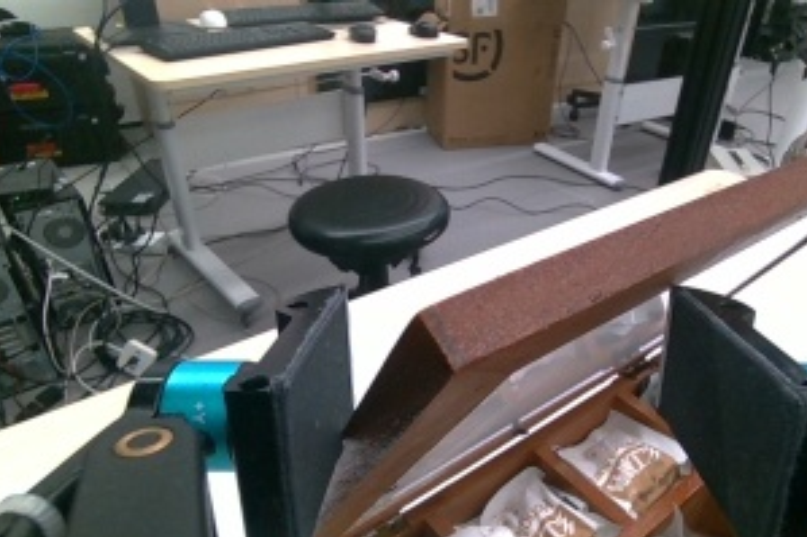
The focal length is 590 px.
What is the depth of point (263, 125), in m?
1.797
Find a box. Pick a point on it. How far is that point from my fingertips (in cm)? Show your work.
Where the fingertips would meet: pixel (508, 334), depth ≈ 11.2 cm
Box: pixel (489, 95), depth ≈ 262.4 cm
Forward = object depth - fingertip depth = 262.4 - 11.2 = 251.2 cm
Right of the fingertips ≈ 13.9 cm
Down from the fingertips ≈ -102.6 cm
Total distance = √(forward² + right² + down²) = √(251.2² + 13.9² + (-102.6)²) = 271.7 cm
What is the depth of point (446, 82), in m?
2.520
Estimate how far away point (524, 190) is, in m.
2.353
